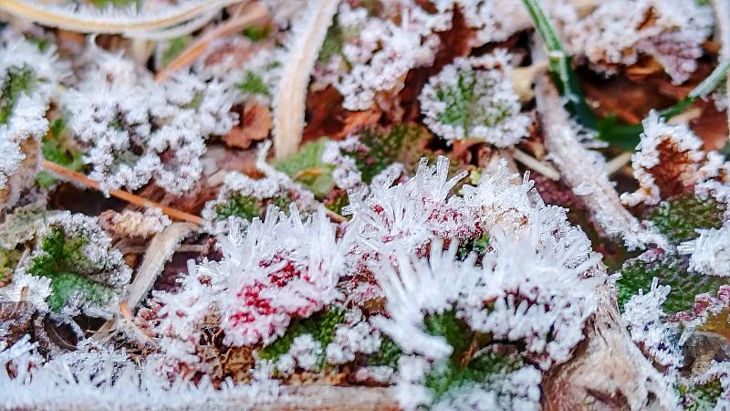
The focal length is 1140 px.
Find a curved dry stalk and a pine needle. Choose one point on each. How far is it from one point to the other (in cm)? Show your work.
Curved dry stalk: pixel (586, 172), depth: about 14.8 cm
Pine needle: pixel (119, 193), depth: about 14.4 cm
Gap across the image: about 6.0 cm
Depth gap = 14.8 - 14.4 = 0.4 cm
Total distance = sqrt(gap across the image^2 + depth gap^2) = sqrt(6.0^2 + 0.4^2) = 6.0 cm
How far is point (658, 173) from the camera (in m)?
0.14
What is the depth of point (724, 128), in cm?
14.8
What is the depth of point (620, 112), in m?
0.15
